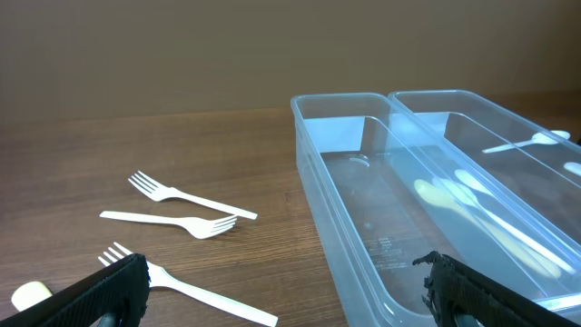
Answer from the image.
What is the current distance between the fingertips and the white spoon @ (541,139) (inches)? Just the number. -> 14.3
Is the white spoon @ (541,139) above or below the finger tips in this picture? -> above
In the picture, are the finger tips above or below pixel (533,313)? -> above
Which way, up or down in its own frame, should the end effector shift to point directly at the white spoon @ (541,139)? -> down
